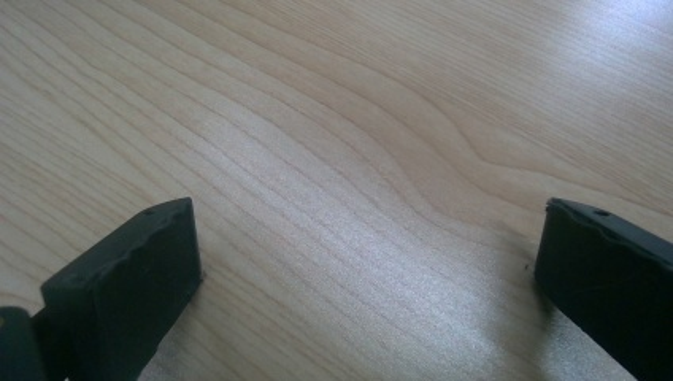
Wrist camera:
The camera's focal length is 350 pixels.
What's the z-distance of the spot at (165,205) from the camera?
About 78 millimetres.
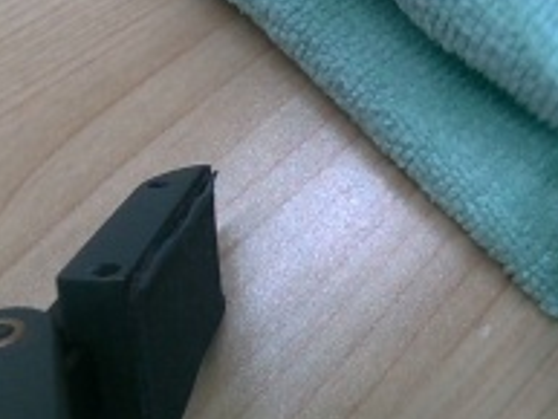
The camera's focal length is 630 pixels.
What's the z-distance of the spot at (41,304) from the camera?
About 110 millimetres.
